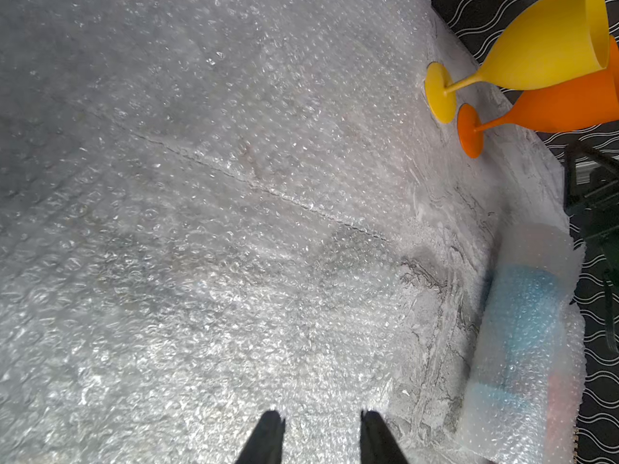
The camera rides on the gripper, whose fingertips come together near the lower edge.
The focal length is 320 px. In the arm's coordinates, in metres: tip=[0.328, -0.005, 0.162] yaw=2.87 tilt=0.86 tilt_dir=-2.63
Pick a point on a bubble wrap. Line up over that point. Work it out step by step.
Bubble wrap: pixel (187, 216)
Going straight down, the gripper lands at: (181, 355)
Offset right in the image ~ -0.001 m
Offset up in the image ~ 0.088 m
Image right, in the arm's axes = (cos(yaw), sin(yaw)) = (cos(2.87), sin(2.87)) = (-0.963, 0.268)
Image up, in the arm's axes = (-sin(yaw), cos(yaw)) = (-0.268, -0.963)
Move = offset right * image right + offset up * image up = -0.001 * (-0.963, 0.268) + 0.088 * (-0.268, -0.963) = (-0.023, -0.085) m
Goal = tip + move = (0.328, -0.005) + (-0.023, -0.085) = (0.305, -0.090) m
Distance to move = sqrt((-0.023)**2 + (-0.085)**2) = 0.088 m
Lined up before moving (within 0.02 m)? 0.088 >= 0.02, so no
